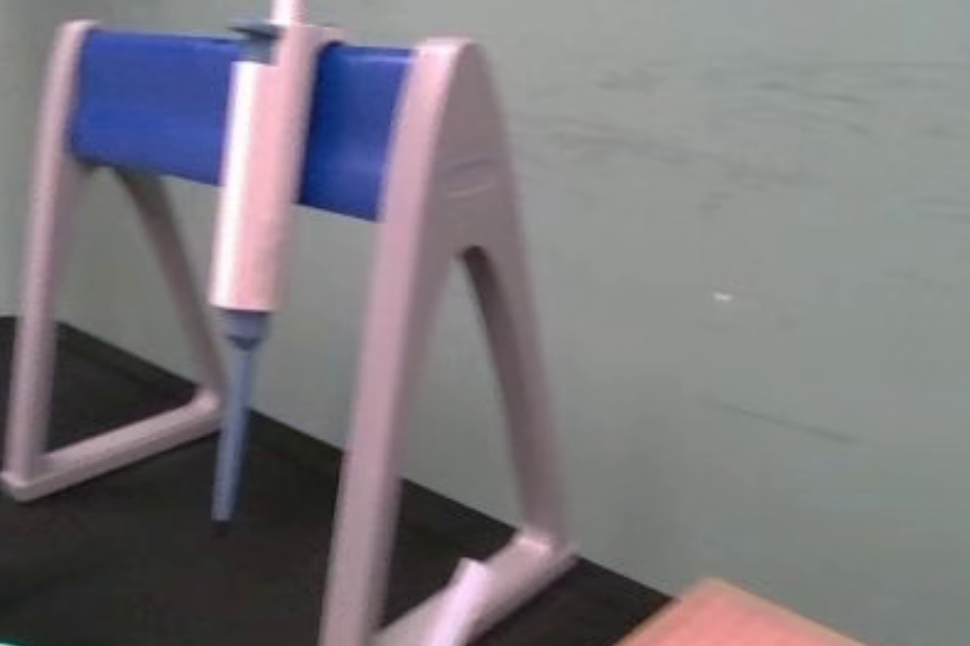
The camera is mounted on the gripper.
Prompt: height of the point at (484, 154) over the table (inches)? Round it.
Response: 9 inches

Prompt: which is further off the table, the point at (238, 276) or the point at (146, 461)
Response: the point at (238, 276)

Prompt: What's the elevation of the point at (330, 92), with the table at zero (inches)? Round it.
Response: 10 inches

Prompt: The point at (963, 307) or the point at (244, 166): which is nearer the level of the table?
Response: the point at (963, 307)

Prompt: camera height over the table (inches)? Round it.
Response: 12 inches

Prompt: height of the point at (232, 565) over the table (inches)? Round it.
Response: 0 inches

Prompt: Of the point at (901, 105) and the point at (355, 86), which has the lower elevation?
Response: the point at (901, 105)

